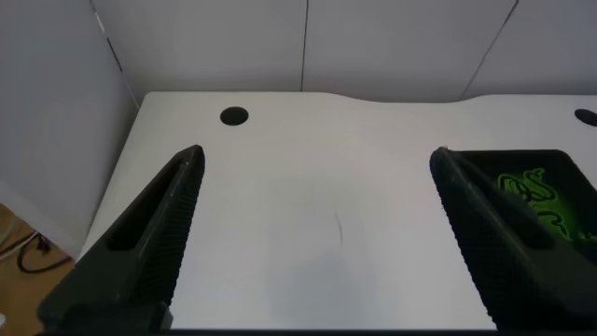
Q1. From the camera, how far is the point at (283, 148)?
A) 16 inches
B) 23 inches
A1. B) 23 inches

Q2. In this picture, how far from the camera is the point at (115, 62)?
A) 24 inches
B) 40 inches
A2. A) 24 inches

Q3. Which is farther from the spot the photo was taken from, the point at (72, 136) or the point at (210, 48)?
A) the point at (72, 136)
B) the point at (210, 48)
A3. B) the point at (210, 48)

